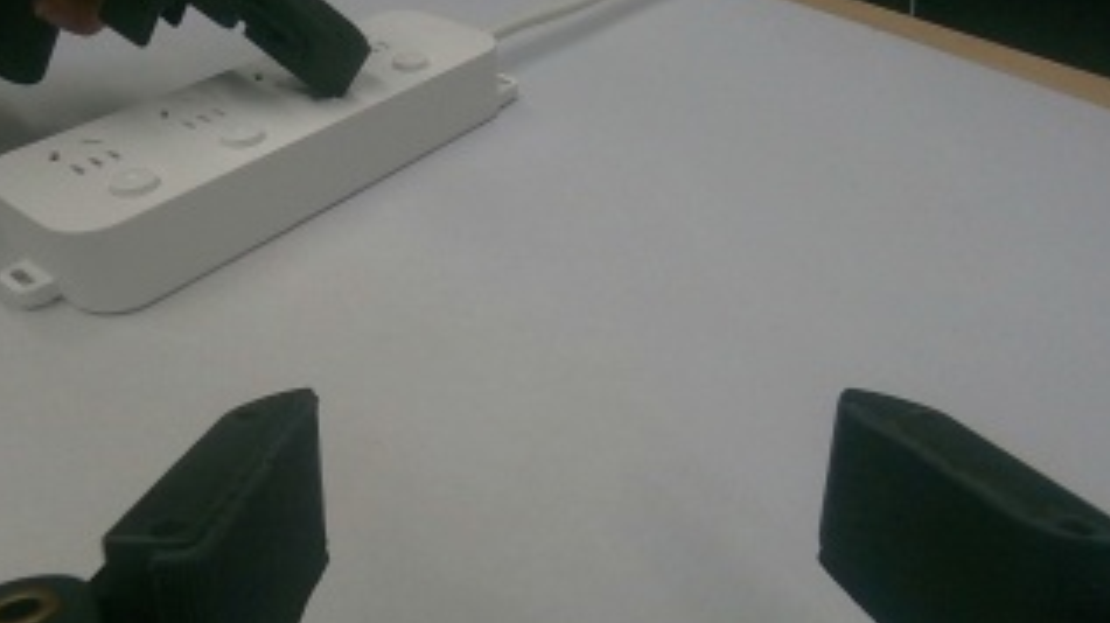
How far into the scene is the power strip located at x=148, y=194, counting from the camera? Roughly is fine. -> About 23 centimetres
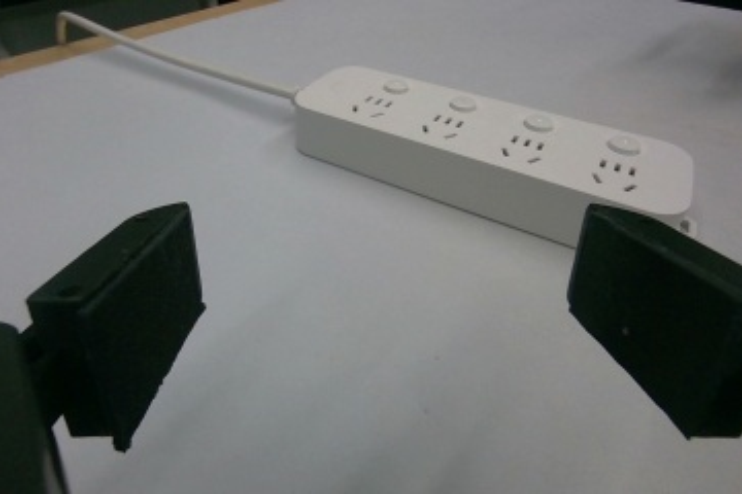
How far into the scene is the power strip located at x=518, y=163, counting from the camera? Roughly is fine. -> About 21 centimetres
